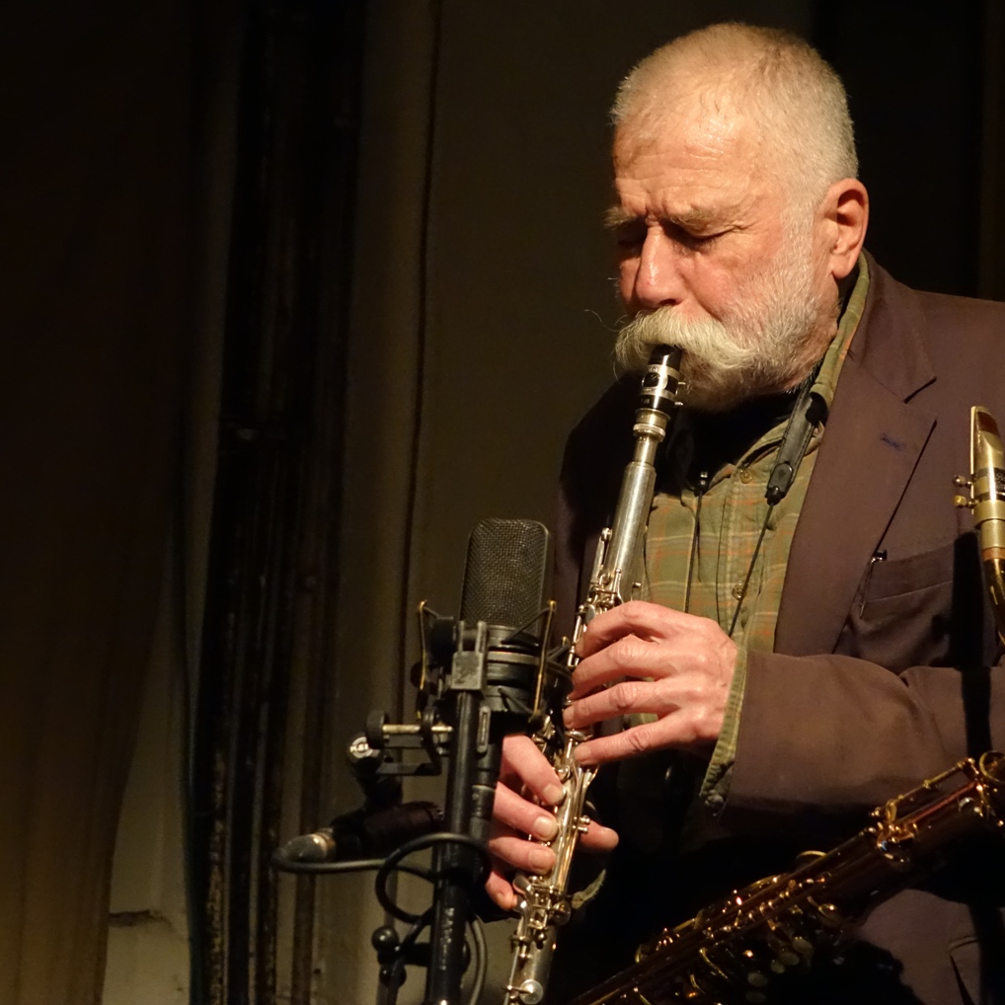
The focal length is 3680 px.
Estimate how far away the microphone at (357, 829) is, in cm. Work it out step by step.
Edges: (277, 850), (442, 823)
True size across the line of sight ≈ 9.7 cm
Size in the image = sqrt((442 - 277)^2 + (850 - 823)^2) = 167 px
Depth = focal length * true size / size in the image = 3680 * 9.7 / 167 = 213.7 cm
